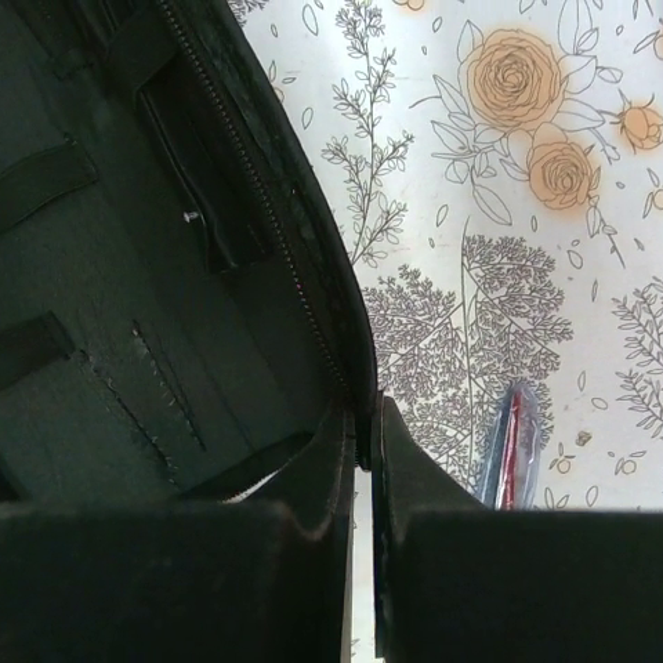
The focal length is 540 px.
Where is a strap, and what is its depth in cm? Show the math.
Position in the image: (44, 176)
Endpoints: (17, 163), (41, 206)
Apparent size = √((41 − 17)² + (206 − 163)²) = 49 px
True size ≈ 1.6 cm
Depth = focal length × true size / apparent size = 540 × 1.6 / 49 = 17.6 cm
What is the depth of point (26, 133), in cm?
18.5
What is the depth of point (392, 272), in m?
0.209
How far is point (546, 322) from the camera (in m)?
0.217
